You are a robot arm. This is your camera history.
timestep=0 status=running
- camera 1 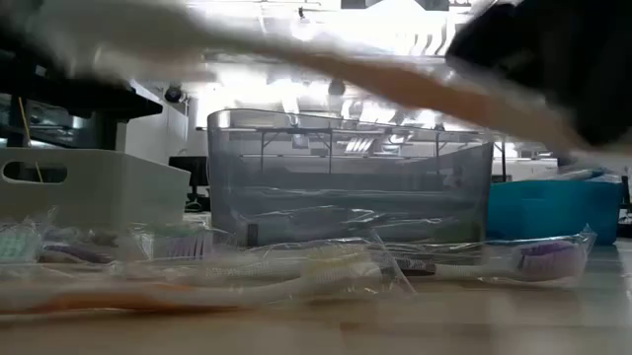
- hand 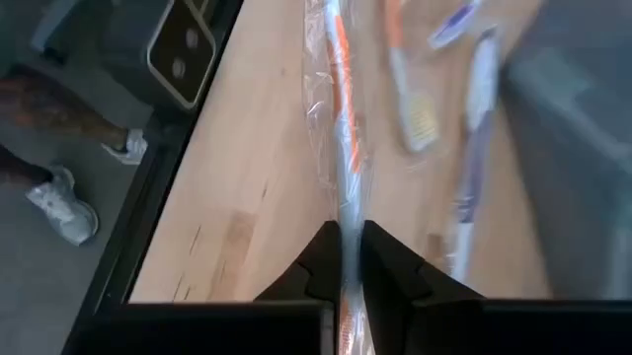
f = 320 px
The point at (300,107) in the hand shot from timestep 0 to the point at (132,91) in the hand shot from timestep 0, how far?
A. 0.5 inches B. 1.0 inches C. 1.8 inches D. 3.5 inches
D
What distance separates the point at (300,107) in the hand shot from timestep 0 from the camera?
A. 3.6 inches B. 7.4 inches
B
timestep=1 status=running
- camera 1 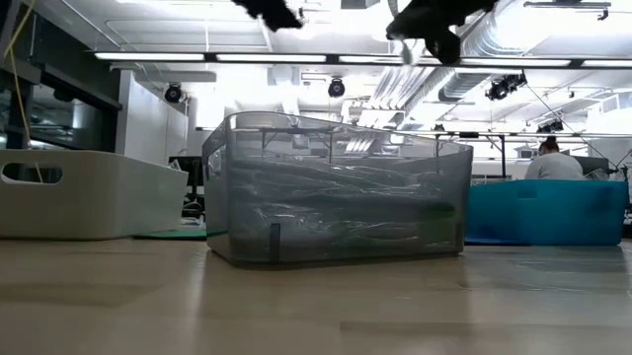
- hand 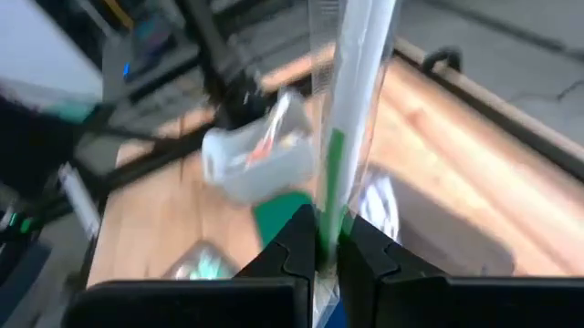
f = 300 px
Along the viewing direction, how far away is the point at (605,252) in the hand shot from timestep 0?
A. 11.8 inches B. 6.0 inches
B
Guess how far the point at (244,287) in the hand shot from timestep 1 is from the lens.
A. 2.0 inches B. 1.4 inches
B
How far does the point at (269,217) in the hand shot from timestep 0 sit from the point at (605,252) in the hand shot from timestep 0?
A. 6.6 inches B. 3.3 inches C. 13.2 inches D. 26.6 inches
A
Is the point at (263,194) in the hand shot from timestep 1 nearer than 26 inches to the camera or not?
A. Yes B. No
A
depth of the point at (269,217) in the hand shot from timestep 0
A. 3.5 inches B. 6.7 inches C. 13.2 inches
B
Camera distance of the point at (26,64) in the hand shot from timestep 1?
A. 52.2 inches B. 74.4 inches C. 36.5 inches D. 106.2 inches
D
